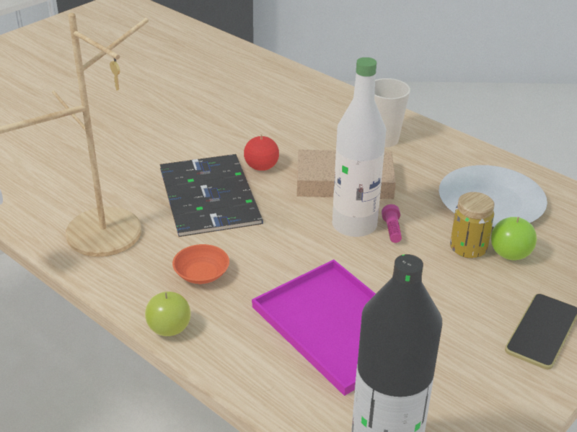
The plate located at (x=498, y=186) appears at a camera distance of 1.54 m.
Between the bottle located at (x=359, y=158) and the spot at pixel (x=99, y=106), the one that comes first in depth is the bottle located at (x=359, y=158).
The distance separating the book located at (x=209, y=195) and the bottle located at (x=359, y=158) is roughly 0.30 m.
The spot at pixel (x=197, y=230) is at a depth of 1.43 m.
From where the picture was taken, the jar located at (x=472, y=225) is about 1.34 m away.
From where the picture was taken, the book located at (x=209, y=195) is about 1.50 m away.
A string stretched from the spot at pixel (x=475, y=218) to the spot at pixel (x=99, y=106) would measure 0.83 m.
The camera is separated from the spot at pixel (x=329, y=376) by 1.17 m.
